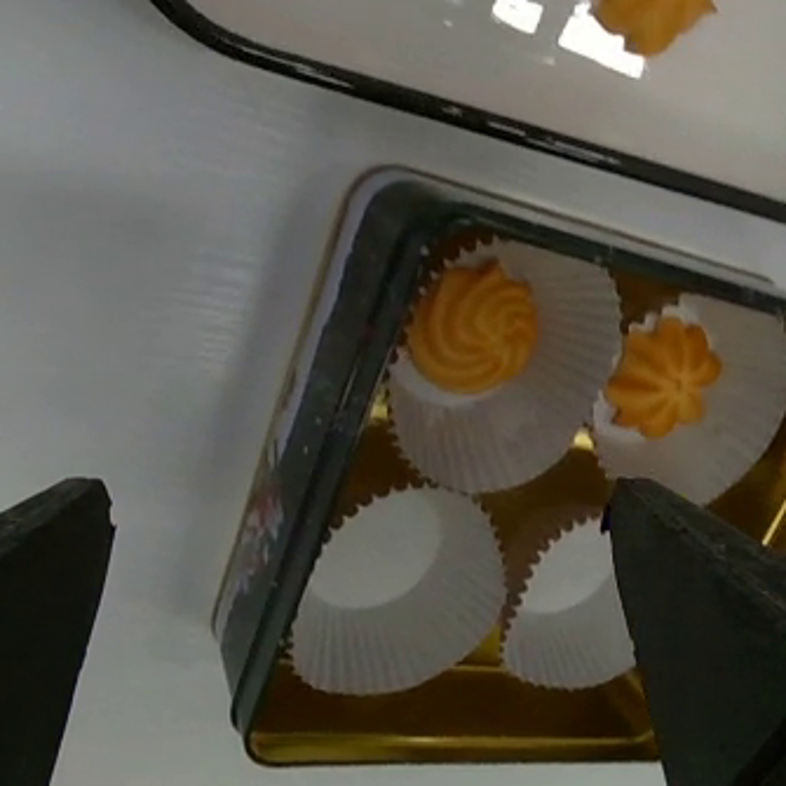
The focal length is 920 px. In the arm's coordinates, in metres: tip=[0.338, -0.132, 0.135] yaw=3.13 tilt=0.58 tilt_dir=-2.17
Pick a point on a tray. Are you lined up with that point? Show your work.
Tray: pixel (451, 17)
Going straight down, the gripper lands at: (222, 285)
Error right in the picture ~ 0.065 m
Error up in the picture ~ 0.068 m
Picture right, in the arm's axes = (cos(yaw), sin(yaw)) = (cos(3.13), sin(3.13)) = (-1.000, 0.012)
Picture up, in the arm's axes = (-sin(yaw), cos(yaw)) = (-0.012, -1.000)
Move = error right * picture right + error up * picture up = 0.065 * (-1.000, 0.012) + 0.068 * (-0.012, -1.000) = (-0.066, -0.067) m
Goal = tip + move = (0.338, -0.132) + (-0.066, -0.067) = (0.272, -0.199) m
Length of the move = sqrt((-0.066)**2 + (-0.067)**2) = 0.094 m
Lined up (within 0.02 m)? 0.094 >= 0.02, so no
